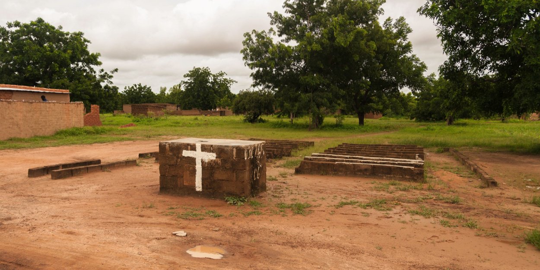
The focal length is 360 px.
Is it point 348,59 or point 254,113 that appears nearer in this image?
point 348,59

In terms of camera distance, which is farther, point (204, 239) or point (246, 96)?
point (246, 96)

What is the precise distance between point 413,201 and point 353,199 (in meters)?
1.05

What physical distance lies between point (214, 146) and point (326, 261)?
3223mm

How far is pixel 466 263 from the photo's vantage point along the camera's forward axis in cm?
384

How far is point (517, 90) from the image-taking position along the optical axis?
12219 millimetres

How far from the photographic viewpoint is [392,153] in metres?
11.9

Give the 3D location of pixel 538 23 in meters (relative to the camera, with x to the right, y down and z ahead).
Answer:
(7.98, -3.31, 10.70)

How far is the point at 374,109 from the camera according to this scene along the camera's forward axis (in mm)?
33312

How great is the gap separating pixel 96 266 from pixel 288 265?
194 centimetres

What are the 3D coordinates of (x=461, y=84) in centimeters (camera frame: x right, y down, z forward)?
(793, -211, 1491)

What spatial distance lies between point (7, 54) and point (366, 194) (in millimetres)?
32577

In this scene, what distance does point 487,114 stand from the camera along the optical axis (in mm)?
15555

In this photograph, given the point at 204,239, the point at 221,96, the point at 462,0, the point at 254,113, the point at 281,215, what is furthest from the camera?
the point at 221,96

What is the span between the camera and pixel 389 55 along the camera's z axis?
93.7 feet

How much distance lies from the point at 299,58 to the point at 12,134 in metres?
17.5

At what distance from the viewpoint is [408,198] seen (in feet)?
21.9

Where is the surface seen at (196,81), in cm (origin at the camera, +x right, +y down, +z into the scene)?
(-1257, -912, 6184)

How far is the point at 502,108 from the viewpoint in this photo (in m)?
14.4

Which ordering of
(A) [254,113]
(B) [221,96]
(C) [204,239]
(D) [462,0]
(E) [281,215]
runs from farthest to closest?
1. (B) [221,96]
2. (A) [254,113]
3. (D) [462,0]
4. (E) [281,215]
5. (C) [204,239]

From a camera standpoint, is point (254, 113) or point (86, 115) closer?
point (86, 115)

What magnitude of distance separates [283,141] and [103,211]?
10.6 m

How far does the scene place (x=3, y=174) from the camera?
344 inches
